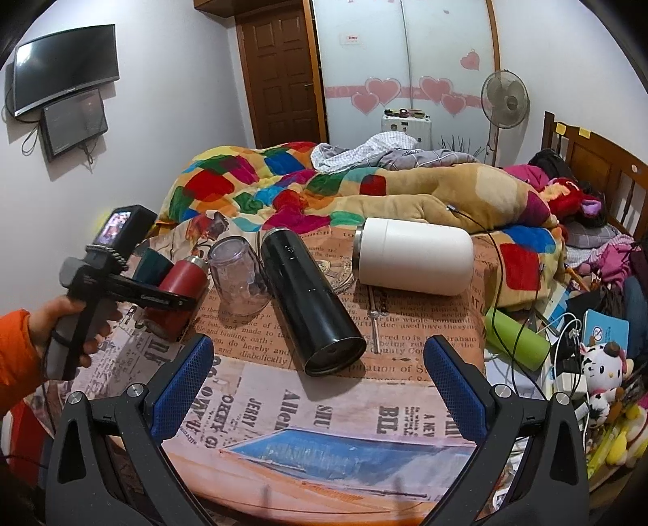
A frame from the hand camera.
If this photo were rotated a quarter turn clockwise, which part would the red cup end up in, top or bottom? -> top
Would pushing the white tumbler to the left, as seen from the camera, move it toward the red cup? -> yes
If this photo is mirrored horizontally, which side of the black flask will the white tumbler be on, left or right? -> left
